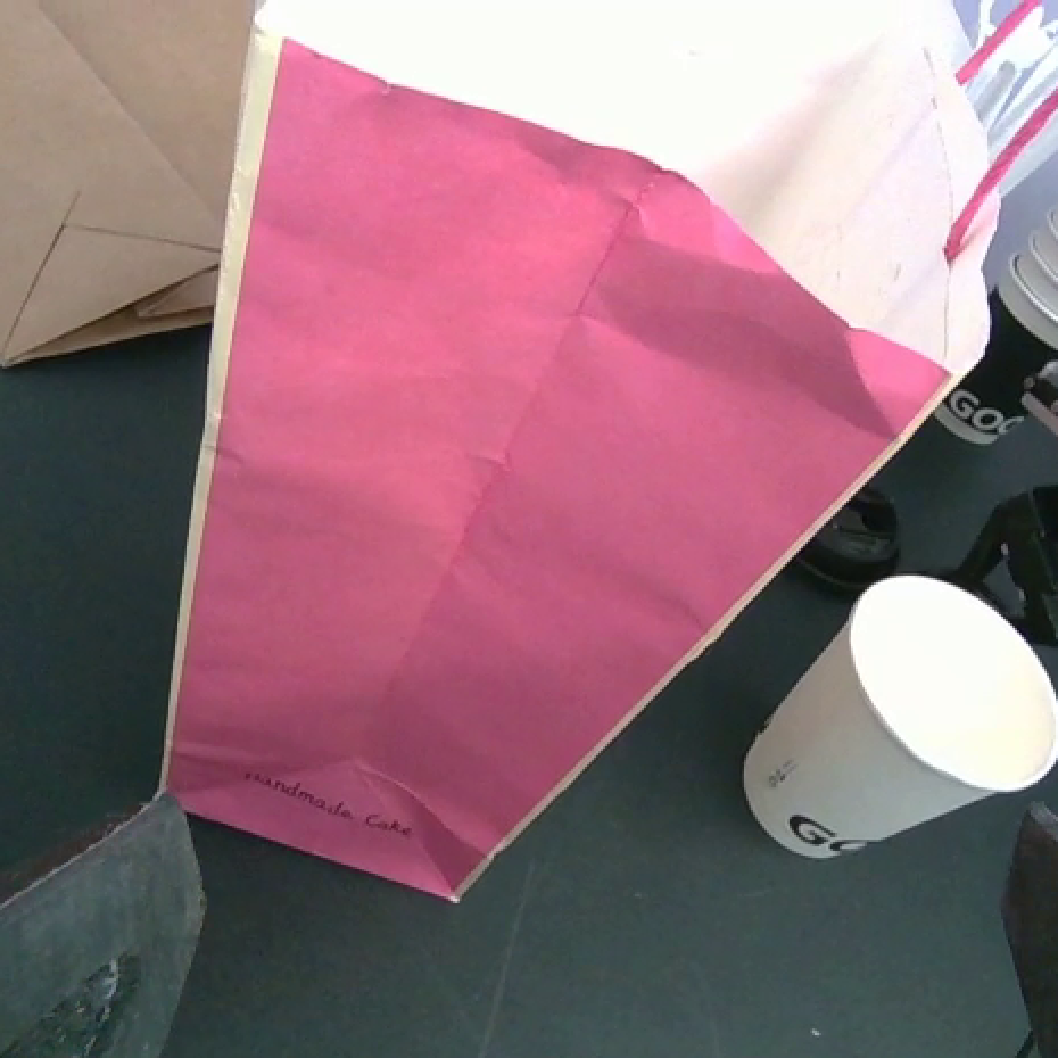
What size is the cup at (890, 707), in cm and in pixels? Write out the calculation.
Real span: about 12.2 cm
Endpoints: (747, 759), (1034, 655)
Span in the image = sqrt((1034 - 747)^2 + (759 - 655)^2) = 305 px
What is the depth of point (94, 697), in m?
0.32
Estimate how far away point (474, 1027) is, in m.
0.30
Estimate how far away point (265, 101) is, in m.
0.11
